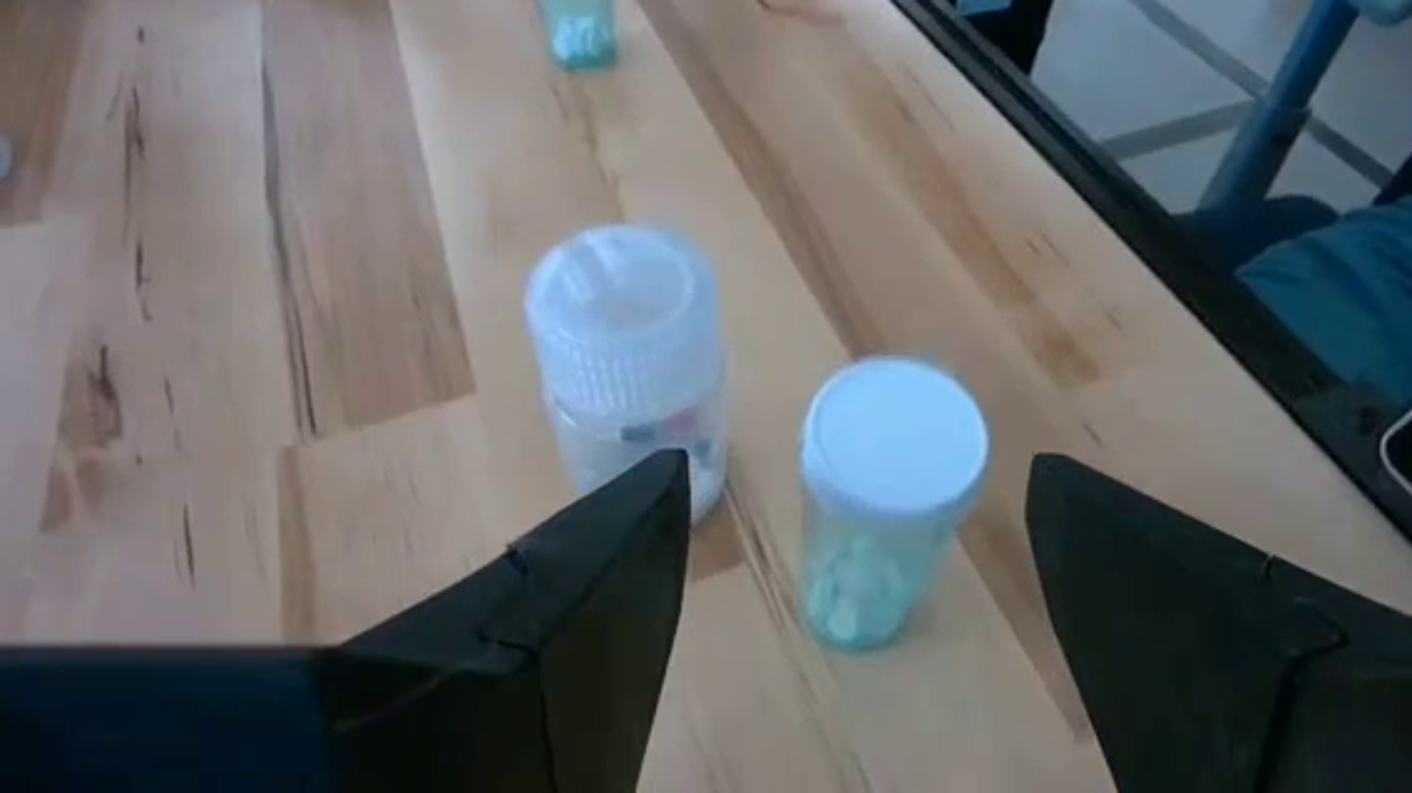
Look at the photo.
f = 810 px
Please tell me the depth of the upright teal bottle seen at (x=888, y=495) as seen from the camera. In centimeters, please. Estimated at 11.6 cm.
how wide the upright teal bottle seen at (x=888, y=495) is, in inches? Somewhere near 1.0 in.
